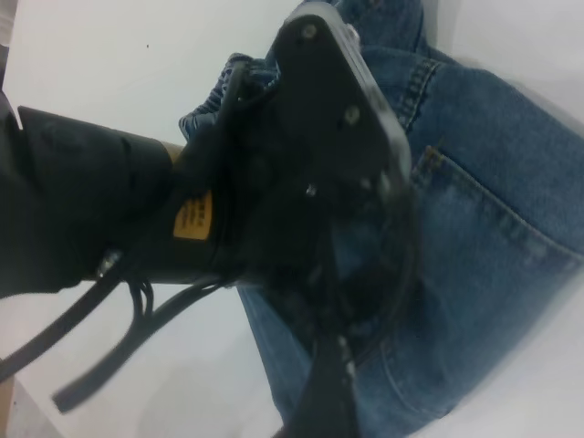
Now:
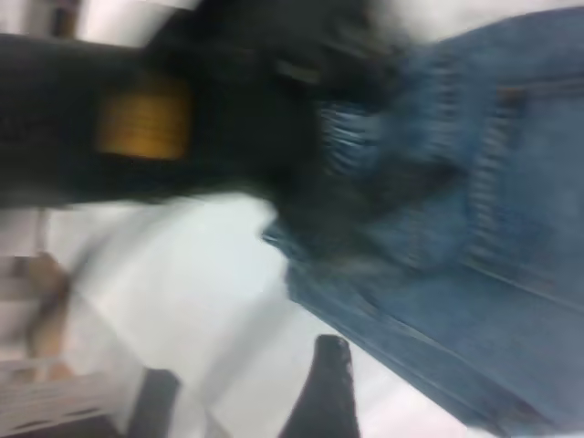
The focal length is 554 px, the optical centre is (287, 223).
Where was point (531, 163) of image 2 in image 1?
[457, 200]
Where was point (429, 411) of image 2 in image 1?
out of view
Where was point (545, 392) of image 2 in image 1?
out of view
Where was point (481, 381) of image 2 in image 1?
out of view
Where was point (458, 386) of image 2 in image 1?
out of view
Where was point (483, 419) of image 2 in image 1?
out of view
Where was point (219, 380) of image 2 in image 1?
out of view
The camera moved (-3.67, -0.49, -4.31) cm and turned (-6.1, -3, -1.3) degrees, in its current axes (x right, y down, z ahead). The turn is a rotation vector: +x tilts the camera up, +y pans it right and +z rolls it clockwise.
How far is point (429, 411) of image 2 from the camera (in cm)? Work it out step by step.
In image 1: out of view, so can't triangulate
Estimated depth ≈ 40.4 cm
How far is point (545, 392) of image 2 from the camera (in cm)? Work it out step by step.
In image 1: out of view, so can't triangulate
Estimated depth ≈ 32.0 cm
